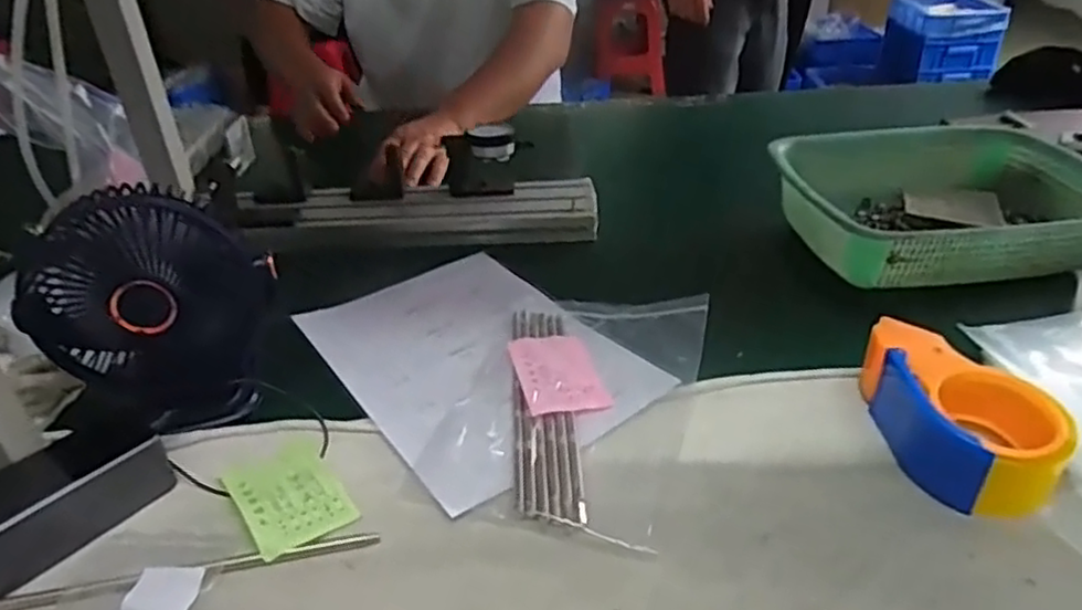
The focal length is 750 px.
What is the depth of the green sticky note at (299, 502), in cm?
50.1
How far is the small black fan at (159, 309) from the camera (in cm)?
54.1
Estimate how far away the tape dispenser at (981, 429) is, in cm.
50.1
